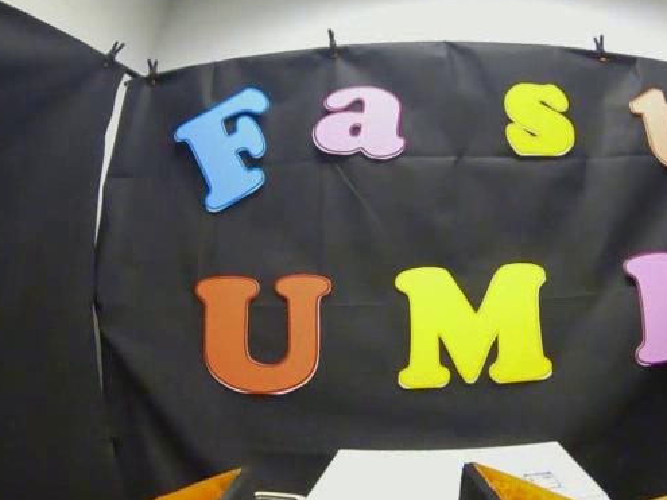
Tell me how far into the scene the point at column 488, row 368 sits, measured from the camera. The point at column 488, row 368 sits about 84.5 centimeters away.
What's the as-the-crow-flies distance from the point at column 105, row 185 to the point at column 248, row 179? Just about 41.7 centimeters.
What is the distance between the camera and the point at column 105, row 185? 106.2 centimeters, roughly.
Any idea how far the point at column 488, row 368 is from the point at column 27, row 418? Roughly 104.3 centimeters in a straight line.
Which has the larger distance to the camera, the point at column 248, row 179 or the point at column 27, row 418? I think the point at column 248, row 179.
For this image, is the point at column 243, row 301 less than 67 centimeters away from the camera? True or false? False.
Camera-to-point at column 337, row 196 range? Depth: 100.3 centimeters.
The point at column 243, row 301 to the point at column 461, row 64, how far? About 90.7 centimeters, straight-line.
